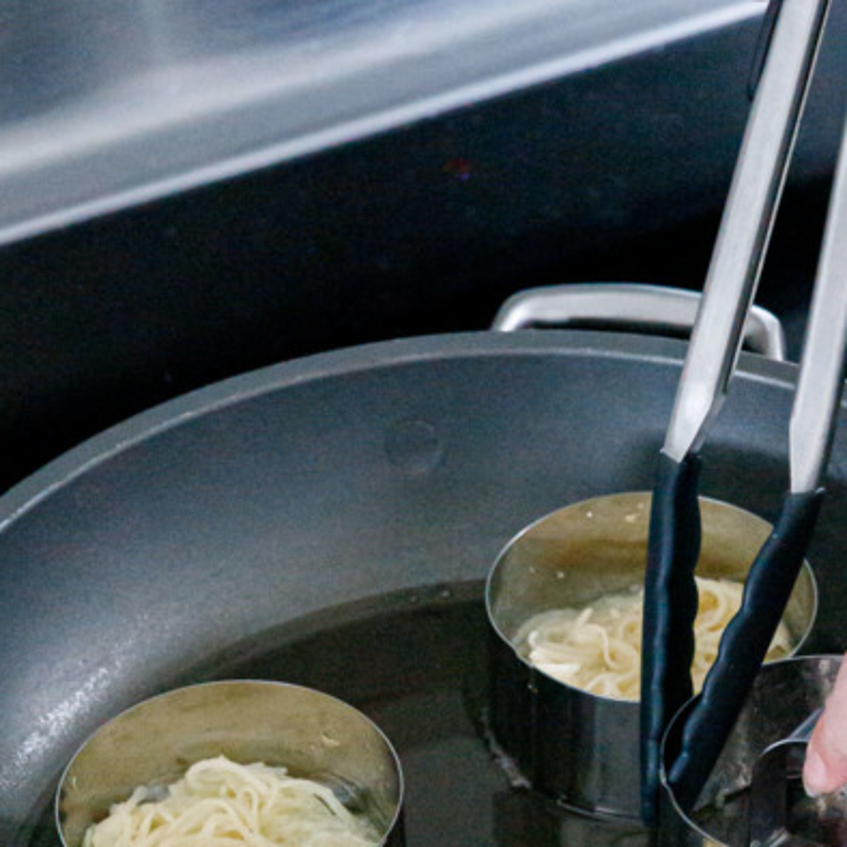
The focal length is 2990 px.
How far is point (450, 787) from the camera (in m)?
0.852
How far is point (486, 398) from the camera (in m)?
0.909
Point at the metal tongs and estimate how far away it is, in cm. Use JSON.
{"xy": [815, 353], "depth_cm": 73.9}
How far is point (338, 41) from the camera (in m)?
0.950
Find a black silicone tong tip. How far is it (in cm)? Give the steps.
Location: (667, 613)
Edge pixels: (650, 820), (688, 454)
Size in pixels = sqrt((688 - 650)^2 + (820 - 454)^2) = 368 px
Real size ≈ 9.6 cm
Depth = focal length * real size / size in pixels = 2990 * 9.6 / 368 = 78.0 cm
